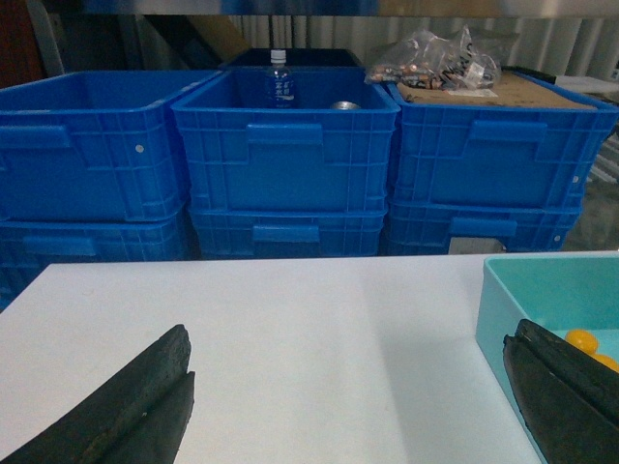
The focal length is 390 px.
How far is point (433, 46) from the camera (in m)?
0.743
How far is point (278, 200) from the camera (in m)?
0.606
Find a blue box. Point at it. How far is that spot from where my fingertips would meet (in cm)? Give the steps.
Where the fingertips would meet: pixel (352, 330), depth ~ 10.0 cm
Blue box: pixel (310, 159), depth ~ 56.8 cm
Ahead = object depth - fingertip depth = 56.8 - 10.0 = 46.8 cm
Right of the fingertips ~ -1.9 cm
Down from the fingertips ~ -14.3 cm
Distance = sqrt(ahead**2 + right**2 + down**2) = sqrt(46.8**2 + (-1.9)**2 + (-14.3)**2) = 49.0 cm
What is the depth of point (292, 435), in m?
0.346
